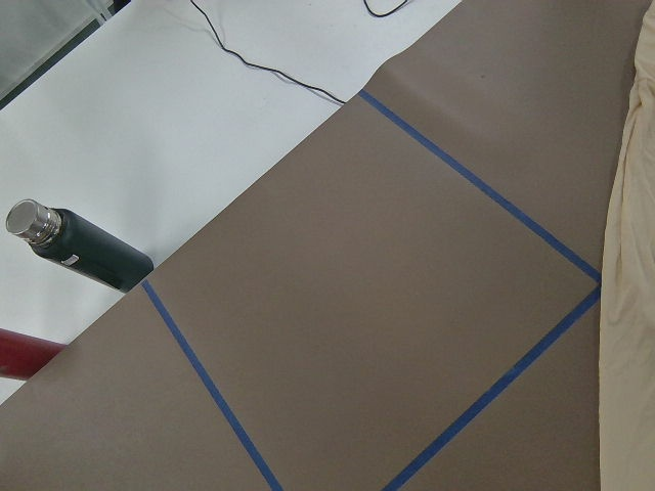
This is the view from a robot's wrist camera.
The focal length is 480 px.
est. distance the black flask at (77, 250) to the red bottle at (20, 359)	7 in.
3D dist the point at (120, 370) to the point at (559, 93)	26 in.
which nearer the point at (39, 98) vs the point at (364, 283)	The point at (364, 283).
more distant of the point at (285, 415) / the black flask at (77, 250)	The black flask at (77, 250).
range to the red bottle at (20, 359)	26 in.
